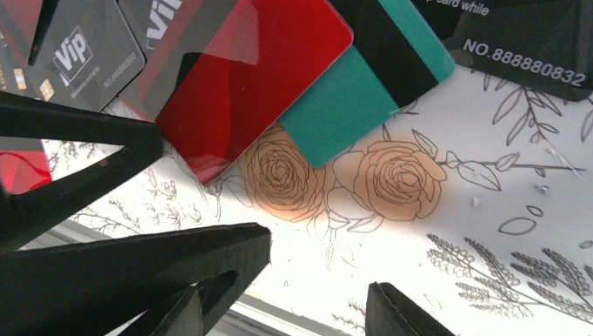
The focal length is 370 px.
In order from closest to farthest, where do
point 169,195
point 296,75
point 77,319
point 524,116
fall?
point 77,319 < point 524,116 < point 296,75 < point 169,195

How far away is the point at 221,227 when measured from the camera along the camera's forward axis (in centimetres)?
9.9

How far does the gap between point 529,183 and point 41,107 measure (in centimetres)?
15.3

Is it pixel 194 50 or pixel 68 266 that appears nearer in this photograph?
pixel 68 266

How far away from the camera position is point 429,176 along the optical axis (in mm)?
110

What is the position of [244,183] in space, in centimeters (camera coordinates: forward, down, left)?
(14.5, 0.6, 2.0)

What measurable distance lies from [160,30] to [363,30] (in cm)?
8.0

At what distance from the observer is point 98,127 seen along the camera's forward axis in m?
0.136

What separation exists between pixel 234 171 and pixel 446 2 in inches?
3.58

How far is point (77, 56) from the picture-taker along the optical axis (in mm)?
169

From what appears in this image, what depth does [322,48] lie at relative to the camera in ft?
0.370

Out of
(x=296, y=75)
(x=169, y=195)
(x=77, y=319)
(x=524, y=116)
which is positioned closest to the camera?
(x=77, y=319)

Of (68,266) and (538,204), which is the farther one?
(538,204)

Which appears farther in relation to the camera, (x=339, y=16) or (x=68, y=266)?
(x=339, y=16)

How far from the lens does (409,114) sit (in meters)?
0.108

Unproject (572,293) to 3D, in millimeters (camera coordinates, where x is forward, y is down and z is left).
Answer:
(102, 34, -74)

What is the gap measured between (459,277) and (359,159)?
4.7 cm

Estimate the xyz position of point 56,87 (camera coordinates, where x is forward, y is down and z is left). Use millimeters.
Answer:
(185, -41, 123)

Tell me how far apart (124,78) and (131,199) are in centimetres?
6.1

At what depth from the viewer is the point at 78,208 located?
14.6 centimetres

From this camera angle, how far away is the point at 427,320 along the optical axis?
0.234 feet

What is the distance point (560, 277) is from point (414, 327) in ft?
0.195

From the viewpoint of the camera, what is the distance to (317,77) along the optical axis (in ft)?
0.383
